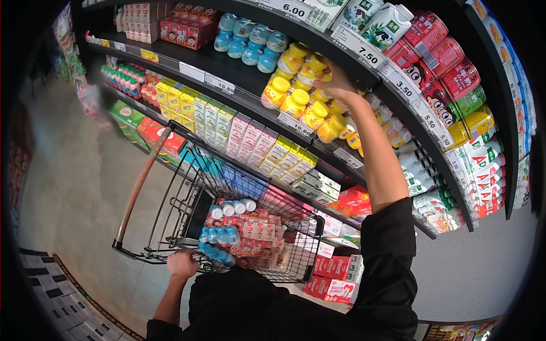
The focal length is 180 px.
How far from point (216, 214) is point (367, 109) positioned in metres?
0.68

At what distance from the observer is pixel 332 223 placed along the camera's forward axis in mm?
989

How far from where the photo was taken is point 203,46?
0.42 meters

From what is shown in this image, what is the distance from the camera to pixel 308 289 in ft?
3.75

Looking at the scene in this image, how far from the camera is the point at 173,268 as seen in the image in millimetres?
406

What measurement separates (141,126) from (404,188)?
1.15 meters

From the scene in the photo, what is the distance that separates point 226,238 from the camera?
2.313 ft

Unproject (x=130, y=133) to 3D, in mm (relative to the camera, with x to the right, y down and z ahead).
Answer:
(-994, -278, 873)

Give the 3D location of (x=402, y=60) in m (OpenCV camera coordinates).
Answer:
(0.204, -0.181, 0.178)

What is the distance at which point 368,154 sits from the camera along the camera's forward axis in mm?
272

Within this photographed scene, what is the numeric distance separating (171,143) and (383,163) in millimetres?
945

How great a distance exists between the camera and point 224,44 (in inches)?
16.28

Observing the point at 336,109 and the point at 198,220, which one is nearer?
the point at 336,109

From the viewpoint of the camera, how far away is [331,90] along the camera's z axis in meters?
0.32

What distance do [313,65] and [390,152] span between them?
0.26m

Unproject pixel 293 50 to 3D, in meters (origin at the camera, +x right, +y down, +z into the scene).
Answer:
(0.043, -0.280, 0.326)

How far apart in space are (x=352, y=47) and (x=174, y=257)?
2.207 ft

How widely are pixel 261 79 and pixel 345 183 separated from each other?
21.72 inches

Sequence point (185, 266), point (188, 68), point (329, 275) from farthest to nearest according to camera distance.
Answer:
point (329, 275)
point (185, 266)
point (188, 68)

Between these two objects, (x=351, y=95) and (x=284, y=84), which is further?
(x=284, y=84)

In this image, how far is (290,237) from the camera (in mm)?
1327

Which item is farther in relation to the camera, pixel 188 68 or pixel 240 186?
pixel 240 186

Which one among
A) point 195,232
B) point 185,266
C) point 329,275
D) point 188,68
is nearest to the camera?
point 188,68
